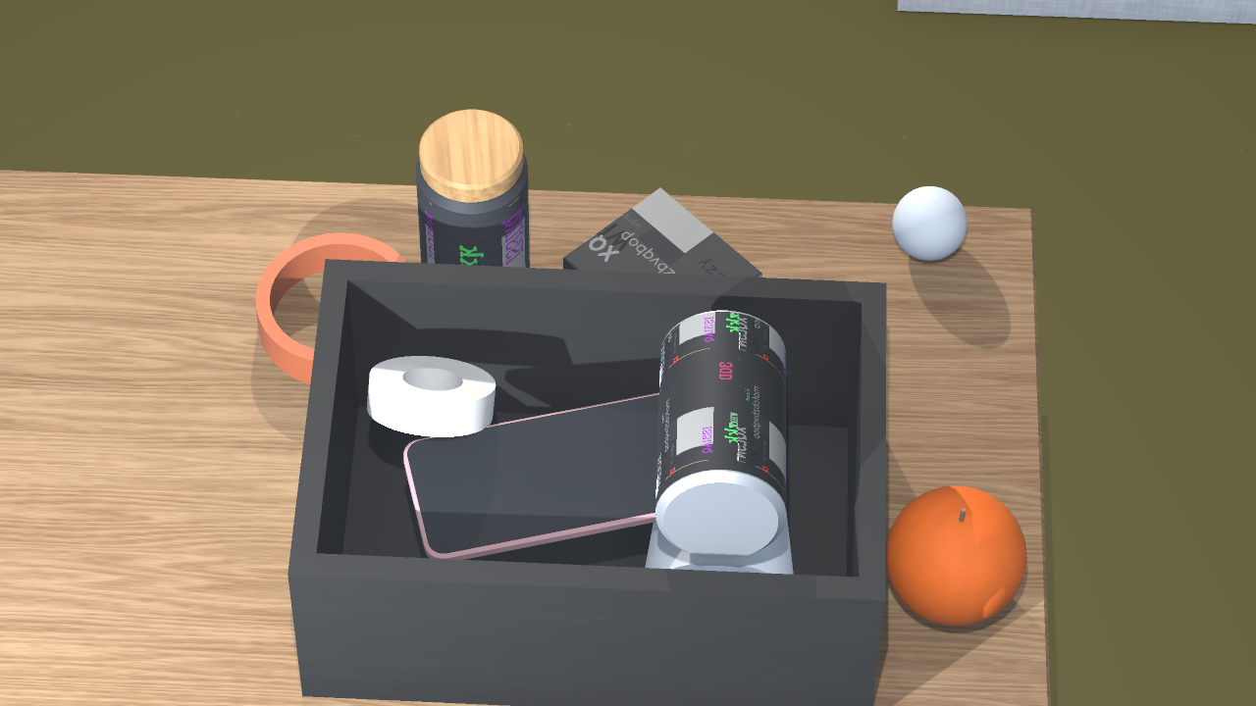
The distance from the camera to the phone at (536, 479) comes out to 6.2 feet.
Compared with the can at (721, 435), point (604, 84) is farther from the lens by 5.1 feet.
The ball at (929, 223) appears at a camera distance of 6.7 feet.
The depth of point (382, 671) is 6.2 feet.
